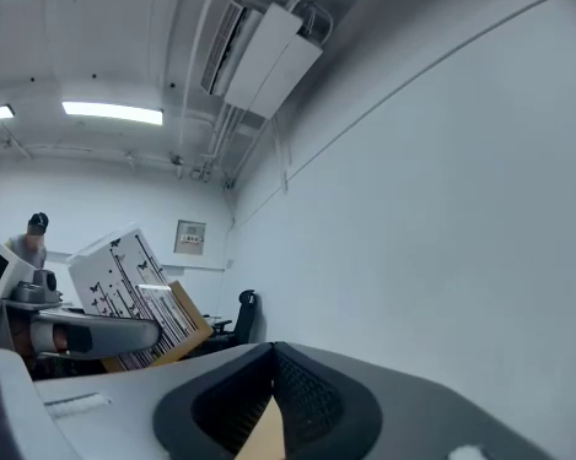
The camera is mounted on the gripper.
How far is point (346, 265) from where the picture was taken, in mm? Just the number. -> 1033
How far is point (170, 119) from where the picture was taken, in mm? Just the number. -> 2187
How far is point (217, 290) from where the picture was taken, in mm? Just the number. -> 2927
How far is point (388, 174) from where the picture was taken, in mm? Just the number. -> 906
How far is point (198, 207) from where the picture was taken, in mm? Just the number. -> 3152
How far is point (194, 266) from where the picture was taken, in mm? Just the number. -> 2850
